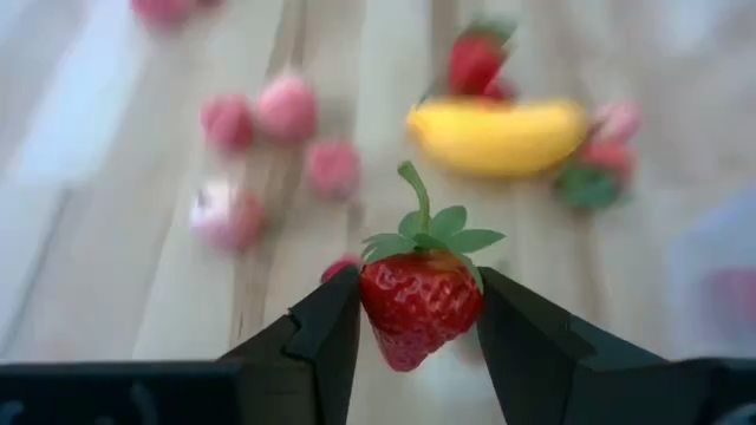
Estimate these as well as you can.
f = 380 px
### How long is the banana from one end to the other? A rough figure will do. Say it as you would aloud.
Nine centimetres

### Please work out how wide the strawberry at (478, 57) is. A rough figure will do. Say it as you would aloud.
Three centimetres

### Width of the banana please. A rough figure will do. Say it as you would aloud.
Four centimetres

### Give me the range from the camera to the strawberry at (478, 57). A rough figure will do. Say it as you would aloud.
Twenty-two centimetres

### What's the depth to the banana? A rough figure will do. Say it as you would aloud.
Nineteen centimetres

